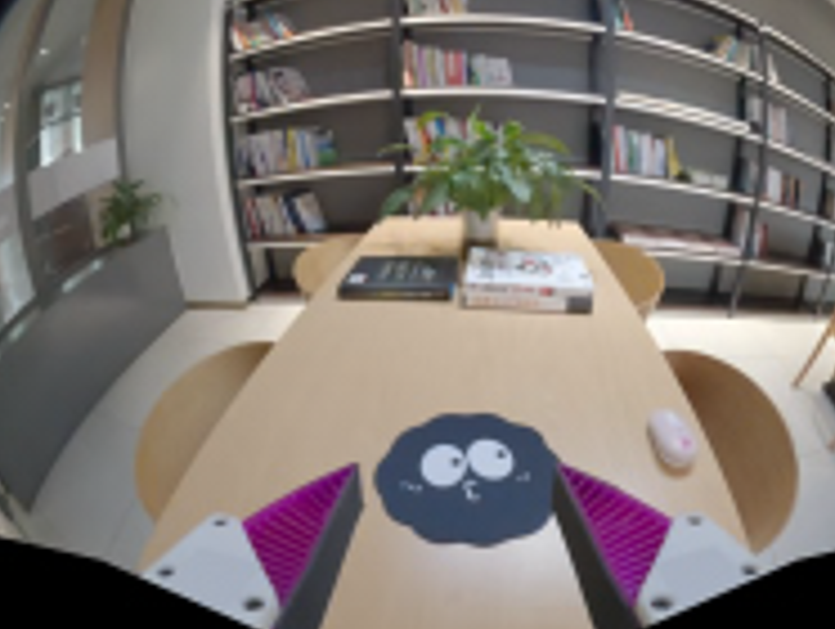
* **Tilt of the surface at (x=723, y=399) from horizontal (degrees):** 75 degrees
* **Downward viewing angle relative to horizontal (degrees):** 29 degrees
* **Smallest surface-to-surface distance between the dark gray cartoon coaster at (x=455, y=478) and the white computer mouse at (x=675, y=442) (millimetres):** 139 mm
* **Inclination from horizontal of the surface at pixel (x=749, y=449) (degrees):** 76 degrees
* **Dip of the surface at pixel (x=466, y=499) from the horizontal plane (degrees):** 1 degree
